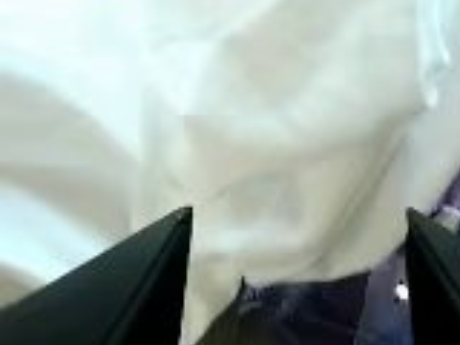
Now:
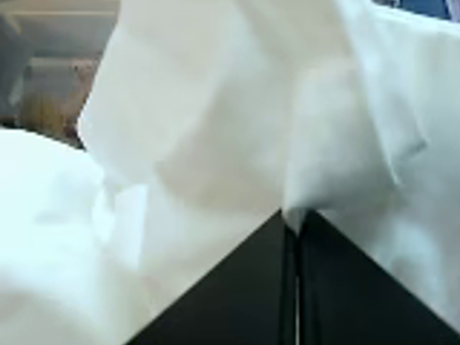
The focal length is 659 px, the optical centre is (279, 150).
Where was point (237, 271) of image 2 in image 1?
on the gripper
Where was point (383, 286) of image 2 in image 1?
on the gripper
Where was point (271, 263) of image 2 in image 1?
on the gripper
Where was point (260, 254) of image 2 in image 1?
on the gripper
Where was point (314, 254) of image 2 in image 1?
on the gripper
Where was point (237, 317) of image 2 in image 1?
on the gripper
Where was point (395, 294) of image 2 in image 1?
on the gripper
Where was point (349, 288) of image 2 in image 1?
on the gripper
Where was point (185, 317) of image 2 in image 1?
on the gripper
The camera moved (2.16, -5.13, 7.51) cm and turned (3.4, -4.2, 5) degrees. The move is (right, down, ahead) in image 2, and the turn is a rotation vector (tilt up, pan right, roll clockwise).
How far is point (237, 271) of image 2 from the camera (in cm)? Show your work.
Same point in image 1: it moves with the camera, so can't triangulate
Estimated depth ≈ 12.6 cm
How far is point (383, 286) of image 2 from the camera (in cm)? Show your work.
Same point in image 1: it moves with the camera, so can't triangulate
Estimated depth ≈ 12.0 cm
